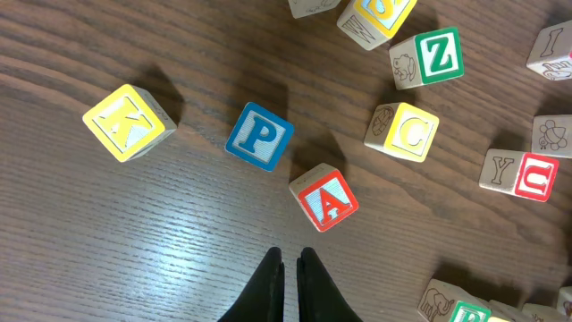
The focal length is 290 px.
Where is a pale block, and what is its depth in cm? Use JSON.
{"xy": [549, 62], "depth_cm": 20.3}
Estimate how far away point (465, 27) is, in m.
0.206
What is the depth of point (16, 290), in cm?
17.8
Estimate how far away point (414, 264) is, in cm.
22.3
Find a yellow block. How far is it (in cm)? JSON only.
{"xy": [414, 125], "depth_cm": 17.6}
